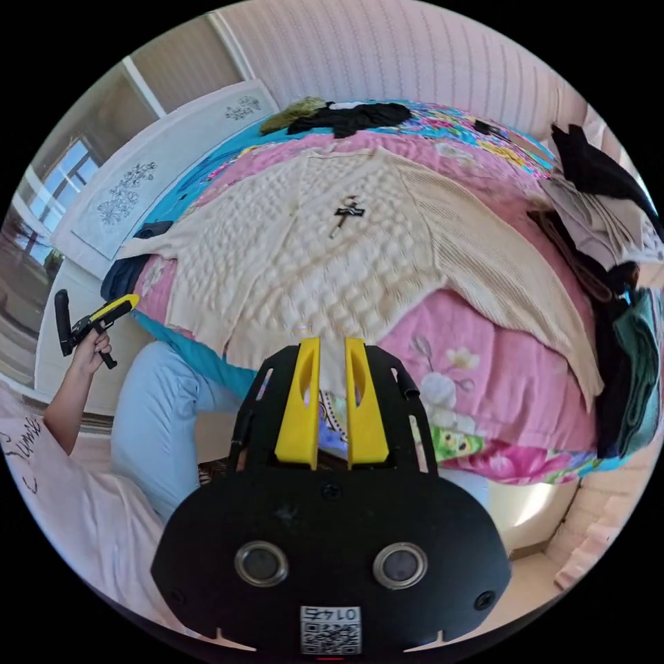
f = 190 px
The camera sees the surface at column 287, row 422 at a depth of 7 cm.
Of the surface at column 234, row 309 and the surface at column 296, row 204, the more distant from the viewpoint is the surface at column 296, row 204.
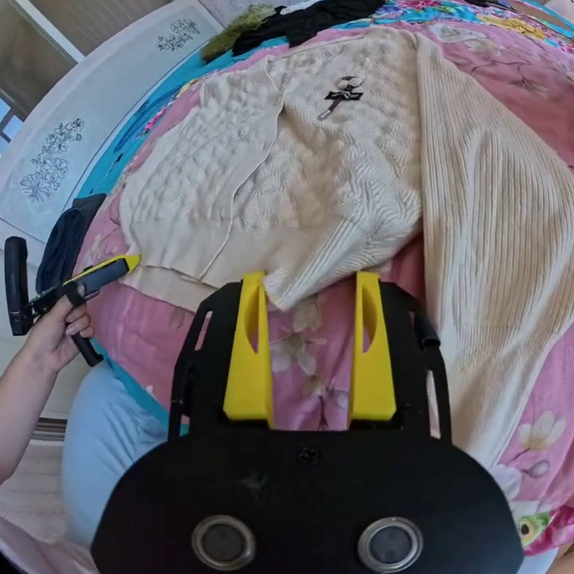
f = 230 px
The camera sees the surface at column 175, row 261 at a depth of 26 cm.
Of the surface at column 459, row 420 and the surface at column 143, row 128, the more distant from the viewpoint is the surface at column 143, row 128.
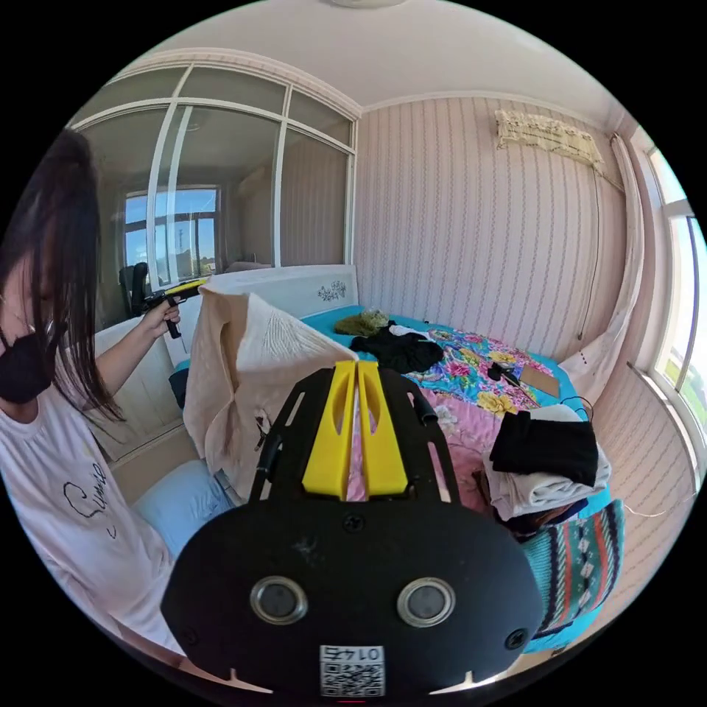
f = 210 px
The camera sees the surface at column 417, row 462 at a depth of 6 cm.
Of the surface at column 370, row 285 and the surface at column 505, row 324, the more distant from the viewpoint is the surface at column 370, row 285.
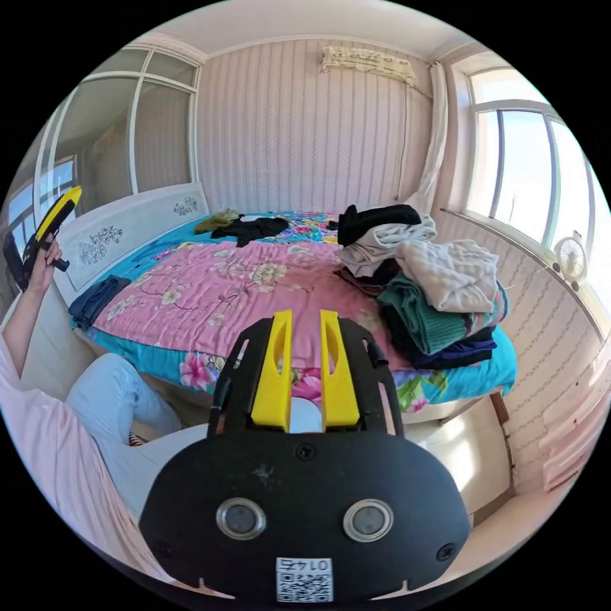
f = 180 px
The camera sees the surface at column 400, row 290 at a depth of 44 cm.
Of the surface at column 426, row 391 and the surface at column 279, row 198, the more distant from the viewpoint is the surface at column 279, row 198.
